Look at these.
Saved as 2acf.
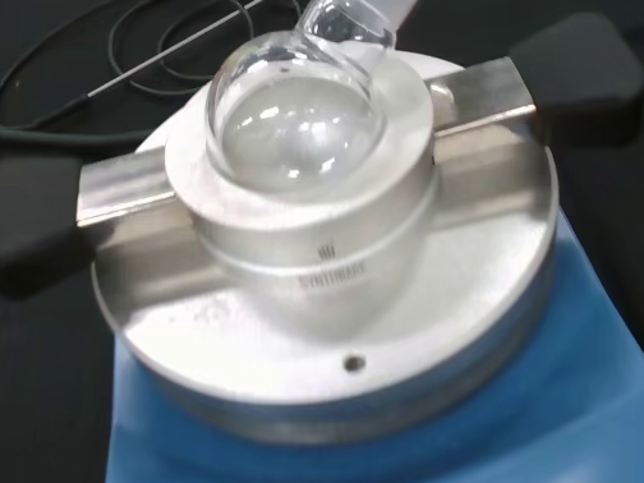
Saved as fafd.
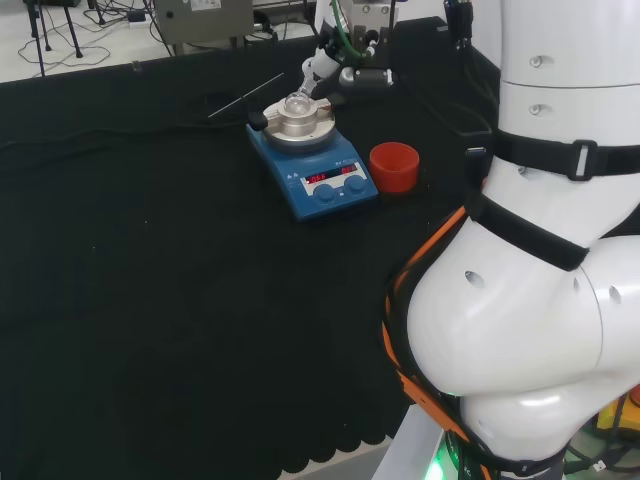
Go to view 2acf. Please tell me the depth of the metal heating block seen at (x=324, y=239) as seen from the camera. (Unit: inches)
8.4 in.

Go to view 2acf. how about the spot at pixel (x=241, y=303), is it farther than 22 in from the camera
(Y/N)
N.

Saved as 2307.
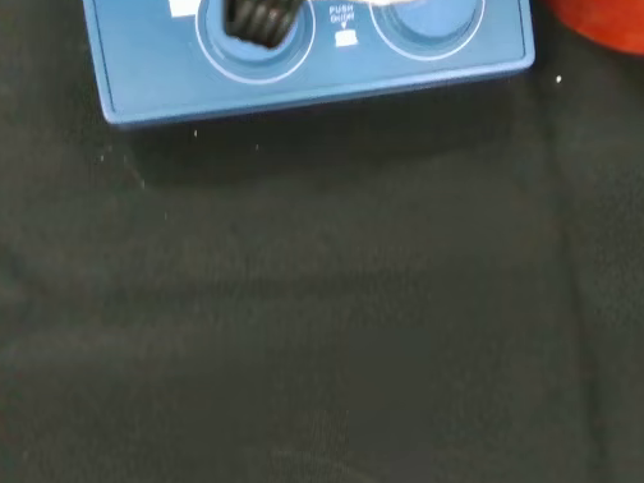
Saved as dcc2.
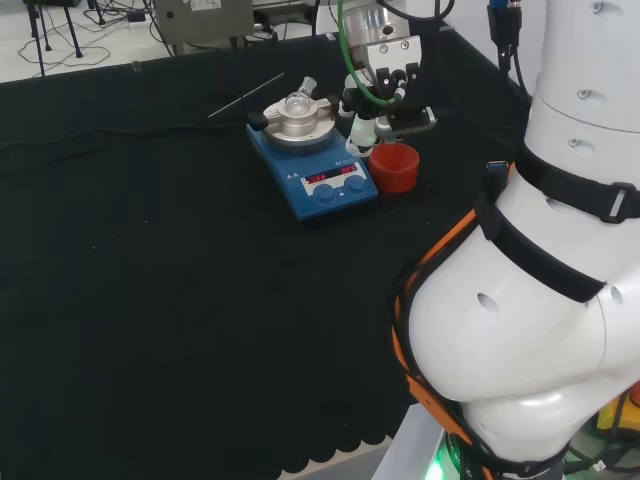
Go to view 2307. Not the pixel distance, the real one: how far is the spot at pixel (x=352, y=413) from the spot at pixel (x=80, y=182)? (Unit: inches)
5.2 in.

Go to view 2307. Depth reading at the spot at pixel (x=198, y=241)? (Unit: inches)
11.5 in.

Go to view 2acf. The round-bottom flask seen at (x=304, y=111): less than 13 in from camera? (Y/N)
Y.

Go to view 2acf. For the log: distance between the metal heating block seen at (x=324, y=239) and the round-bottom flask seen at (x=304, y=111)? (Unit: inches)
1.4 in.

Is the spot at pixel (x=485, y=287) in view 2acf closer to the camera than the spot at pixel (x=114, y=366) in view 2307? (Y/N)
Y.

